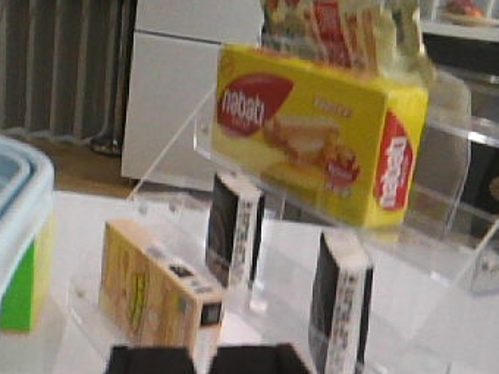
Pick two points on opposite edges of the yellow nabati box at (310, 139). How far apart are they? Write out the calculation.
Actual span: about 9.6 cm
Edge pixels: (297, 196), (328, 66)
Span in pixels = sqrt((328 - 297)^2 + (196 - 66)^2) = 134 px
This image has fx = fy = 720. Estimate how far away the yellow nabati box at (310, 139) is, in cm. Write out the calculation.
Depth = focal length * actual span / span in pixels = 720 * 9.6 / 134 = 51.6 cm
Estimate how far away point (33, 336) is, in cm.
58.2
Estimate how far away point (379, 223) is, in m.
0.481
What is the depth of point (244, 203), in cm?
51.2
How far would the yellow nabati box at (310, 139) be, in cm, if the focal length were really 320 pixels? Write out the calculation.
Depth = focal length * actual span / span in pixels = 320 * 9.6 / 134 = 22.9 cm
